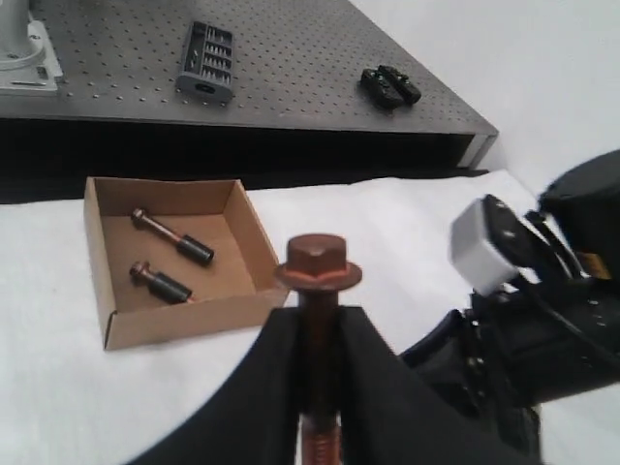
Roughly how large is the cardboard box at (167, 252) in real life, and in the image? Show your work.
Actual size ≈ 15.3 cm
Edges: (91, 265), (266, 237)
Apparent size = √((266 − 91)² + (265 − 237)²) = 177 px
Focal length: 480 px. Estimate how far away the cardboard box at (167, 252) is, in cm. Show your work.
Depth = focal length × actual size / apparent size = 480 × 15.3 / 177 = 41.5 cm
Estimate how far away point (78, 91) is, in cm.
48.2
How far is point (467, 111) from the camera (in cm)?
86.0
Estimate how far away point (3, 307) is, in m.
0.359
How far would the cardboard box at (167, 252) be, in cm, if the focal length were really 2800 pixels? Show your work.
Depth = focal length × actual size / apparent size = 2800 × 15.3 / 177 = 242.0 cm
